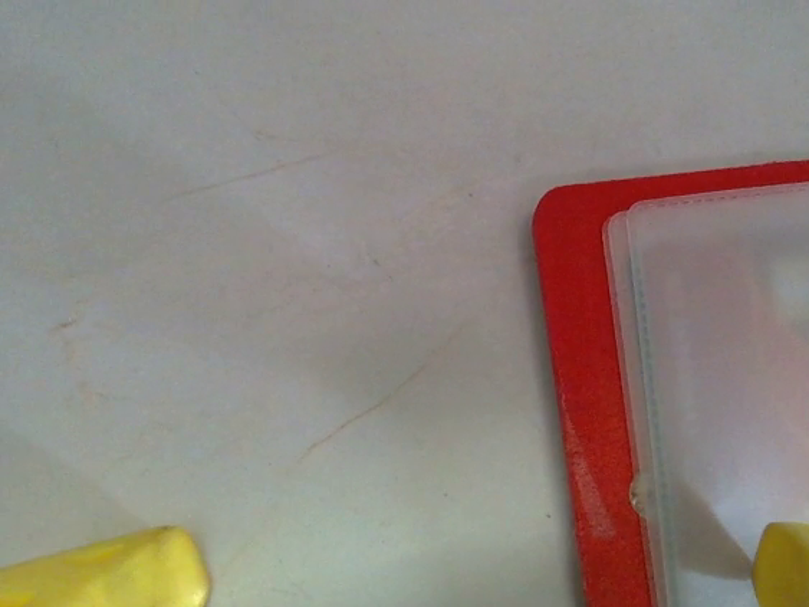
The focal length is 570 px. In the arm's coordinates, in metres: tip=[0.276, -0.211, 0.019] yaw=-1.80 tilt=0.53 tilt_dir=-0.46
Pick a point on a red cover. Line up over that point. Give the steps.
Red cover: at (572, 215)
Going straight down, the gripper lands at: (466, 547)
Error right in the image ≈ 0.020 m
Error up in the image ≈ 0.057 m
Image right, in the arm's axes = (cos(yaw), sin(yaw)) = (cos(-1.80), sin(-1.80)) = (-0.227, -0.974)
Image up, in the arm's axes = (-sin(yaw), cos(yaw)) = (0.974, -0.227)
Move = error right × image right + error up × image up = 0.020 × (-0.227, -0.974) + 0.057 × (0.974, -0.227) = (0.051, -0.032) m
New position = tip + move = (0.276, -0.211) + (0.051, -0.032) = (0.327, -0.243) m
Distance to move = √(0.051² + (-0.032)²) = 0.060 m
Lined up to begin with (within 0.02 m)? 0.060 ≥ 0.02, so no
